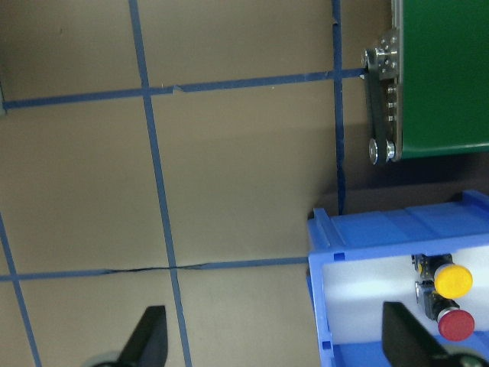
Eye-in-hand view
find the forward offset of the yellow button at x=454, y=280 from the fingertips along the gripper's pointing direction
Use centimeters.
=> About 20.3cm
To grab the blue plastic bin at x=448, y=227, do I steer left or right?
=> Right
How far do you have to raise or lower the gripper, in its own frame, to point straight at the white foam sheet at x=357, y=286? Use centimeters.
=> 10.4cm down
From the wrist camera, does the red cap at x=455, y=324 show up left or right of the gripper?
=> Right
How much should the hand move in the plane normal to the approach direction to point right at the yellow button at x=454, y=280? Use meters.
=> 0.205m right; 0.063m down
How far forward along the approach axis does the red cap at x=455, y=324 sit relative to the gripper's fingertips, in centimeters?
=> About 21.0cm
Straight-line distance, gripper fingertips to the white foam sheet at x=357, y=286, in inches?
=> About 13.4in
